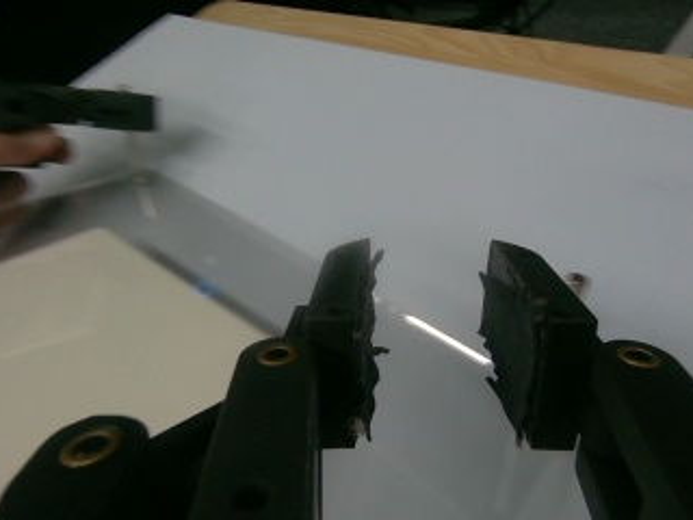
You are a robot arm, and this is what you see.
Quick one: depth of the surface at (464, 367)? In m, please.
0.201 metres

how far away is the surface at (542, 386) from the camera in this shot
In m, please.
0.074 metres

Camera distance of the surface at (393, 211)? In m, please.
0.267 metres

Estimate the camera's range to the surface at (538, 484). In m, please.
0.166 metres

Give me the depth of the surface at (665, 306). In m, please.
0.187 metres

